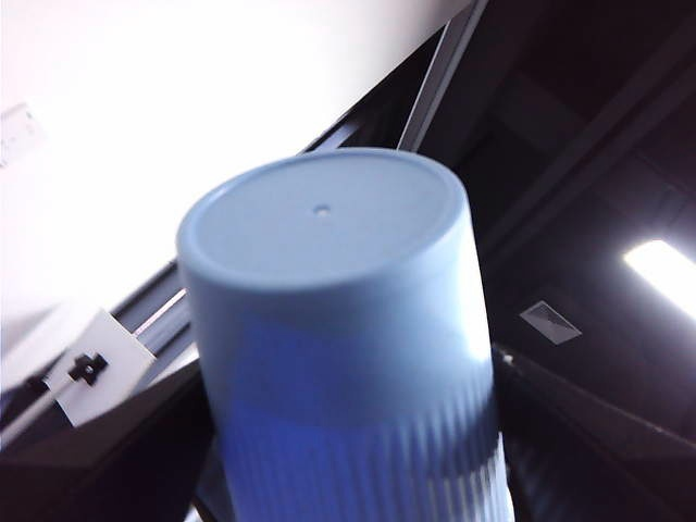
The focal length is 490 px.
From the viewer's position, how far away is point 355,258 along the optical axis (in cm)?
8.3

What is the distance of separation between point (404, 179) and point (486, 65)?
132.90 inches

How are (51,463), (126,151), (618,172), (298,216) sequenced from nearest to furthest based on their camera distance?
(51,463) → (298,216) → (126,151) → (618,172)

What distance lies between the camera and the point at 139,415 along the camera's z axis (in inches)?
3.63

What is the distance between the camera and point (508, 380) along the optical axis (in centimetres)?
11.4

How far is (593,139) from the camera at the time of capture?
309.2 centimetres

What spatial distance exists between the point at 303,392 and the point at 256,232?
0.099 ft

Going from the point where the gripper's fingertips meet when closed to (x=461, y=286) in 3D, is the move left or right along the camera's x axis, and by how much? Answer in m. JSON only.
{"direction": "right", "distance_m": 0.019}

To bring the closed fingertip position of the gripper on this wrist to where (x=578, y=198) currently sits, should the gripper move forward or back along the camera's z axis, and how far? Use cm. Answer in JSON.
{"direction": "forward", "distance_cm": 344.8}

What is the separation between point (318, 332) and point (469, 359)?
0.032m

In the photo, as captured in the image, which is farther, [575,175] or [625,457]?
[575,175]

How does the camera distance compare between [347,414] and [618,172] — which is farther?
[618,172]

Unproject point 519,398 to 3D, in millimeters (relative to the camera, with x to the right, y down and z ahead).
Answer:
(36, 30, 110)

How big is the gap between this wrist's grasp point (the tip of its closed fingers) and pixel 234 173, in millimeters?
1360

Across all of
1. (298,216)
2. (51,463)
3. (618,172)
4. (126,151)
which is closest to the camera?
(51,463)

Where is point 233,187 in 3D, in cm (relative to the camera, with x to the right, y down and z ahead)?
(-2.6, -1.6, 10.3)

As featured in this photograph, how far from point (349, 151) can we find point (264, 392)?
5.5cm

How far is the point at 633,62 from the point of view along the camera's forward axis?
8.701ft

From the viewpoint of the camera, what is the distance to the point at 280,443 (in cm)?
9.0

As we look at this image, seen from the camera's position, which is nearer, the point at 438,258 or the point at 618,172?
the point at 438,258

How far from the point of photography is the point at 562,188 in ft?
11.608

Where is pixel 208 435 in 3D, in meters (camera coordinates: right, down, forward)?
(-0.035, 0.041, 0.117)

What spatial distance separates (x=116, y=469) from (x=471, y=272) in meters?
0.070

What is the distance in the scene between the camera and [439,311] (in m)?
0.087

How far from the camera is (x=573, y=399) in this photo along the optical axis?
0.096 meters

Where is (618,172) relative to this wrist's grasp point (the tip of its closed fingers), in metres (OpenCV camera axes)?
(1.701, -0.607, 3.090)
